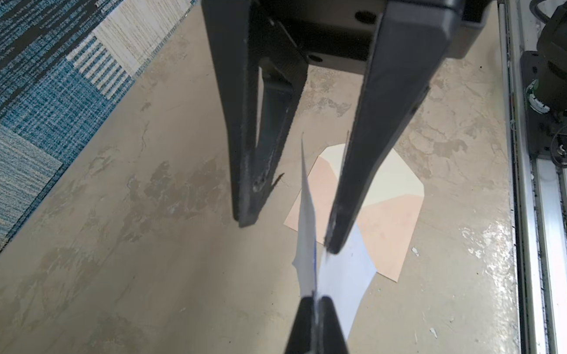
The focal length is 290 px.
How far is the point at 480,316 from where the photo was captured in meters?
0.310

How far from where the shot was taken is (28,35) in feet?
1.665

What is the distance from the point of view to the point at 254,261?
15.89 inches

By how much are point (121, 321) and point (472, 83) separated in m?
0.602

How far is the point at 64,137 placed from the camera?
589mm

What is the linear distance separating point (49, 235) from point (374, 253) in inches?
19.35

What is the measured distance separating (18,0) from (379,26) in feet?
2.090

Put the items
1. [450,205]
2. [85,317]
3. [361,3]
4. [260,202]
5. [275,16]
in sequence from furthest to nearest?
[85,317] > [450,205] > [260,202] > [275,16] > [361,3]

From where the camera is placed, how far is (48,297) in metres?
0.459

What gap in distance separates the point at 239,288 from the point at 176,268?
9.6 centimetres

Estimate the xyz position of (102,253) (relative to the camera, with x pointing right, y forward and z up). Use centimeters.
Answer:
(-25.6, 47.0, -10.0)

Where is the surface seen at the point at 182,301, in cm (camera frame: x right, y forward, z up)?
(-12.4, 40.6, -14.5)

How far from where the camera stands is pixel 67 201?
0.535 m

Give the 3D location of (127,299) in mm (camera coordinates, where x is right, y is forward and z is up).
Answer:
(-199, 427, -146)

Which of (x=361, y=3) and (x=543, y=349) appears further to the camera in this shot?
(x=543, y=349)

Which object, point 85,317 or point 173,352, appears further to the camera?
point 85,317

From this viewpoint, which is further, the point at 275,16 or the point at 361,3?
the point at 275,16

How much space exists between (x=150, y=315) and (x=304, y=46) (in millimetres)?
390

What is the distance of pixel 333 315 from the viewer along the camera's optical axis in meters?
0.088

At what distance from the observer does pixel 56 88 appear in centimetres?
55.9

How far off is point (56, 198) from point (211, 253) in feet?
1.019

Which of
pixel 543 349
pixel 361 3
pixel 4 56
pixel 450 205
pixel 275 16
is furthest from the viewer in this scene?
pixel 4 56

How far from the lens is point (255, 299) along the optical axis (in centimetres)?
38.3
